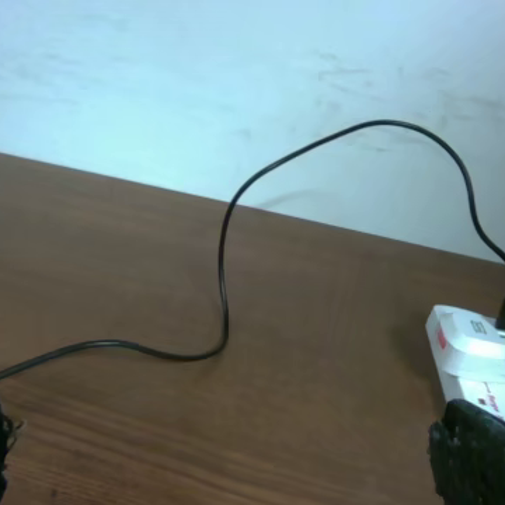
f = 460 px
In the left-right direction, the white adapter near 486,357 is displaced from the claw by 192 millimetres right.
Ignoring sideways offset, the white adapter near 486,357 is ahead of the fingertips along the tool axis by 201 millimetres.
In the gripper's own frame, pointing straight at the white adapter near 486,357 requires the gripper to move down.
